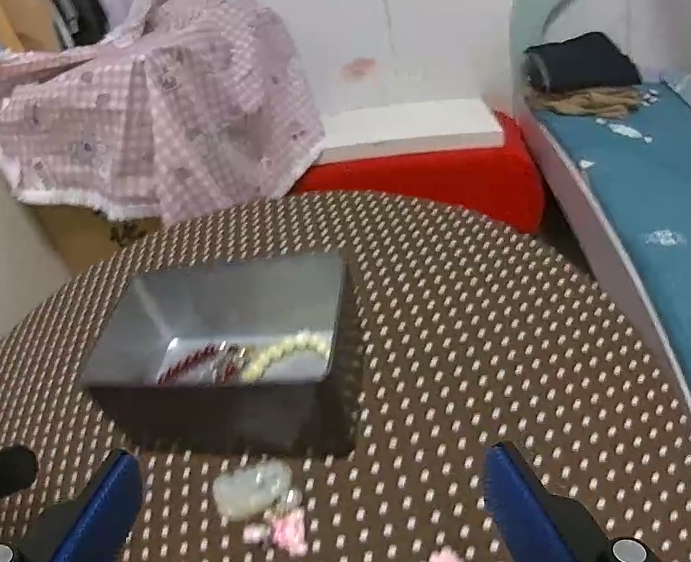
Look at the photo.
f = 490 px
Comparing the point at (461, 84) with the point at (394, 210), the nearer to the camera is the point at (394, 210).
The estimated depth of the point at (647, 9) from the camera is 1.19 m.
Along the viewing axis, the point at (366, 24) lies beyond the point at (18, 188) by 0.51 m.
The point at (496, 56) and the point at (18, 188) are 1.41 m apart.
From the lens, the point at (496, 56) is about 1.42 m away.
